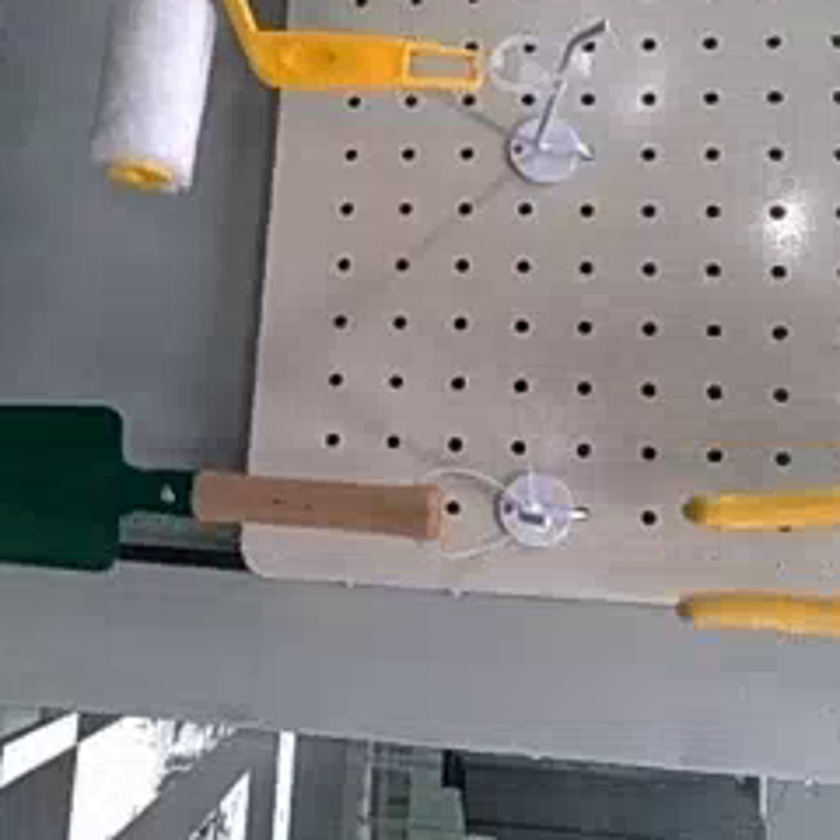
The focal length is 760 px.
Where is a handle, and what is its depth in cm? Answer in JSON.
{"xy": [372, 509], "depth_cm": 26.3}
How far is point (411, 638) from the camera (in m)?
0.371
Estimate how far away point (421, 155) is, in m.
0.377
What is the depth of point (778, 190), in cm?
35.3
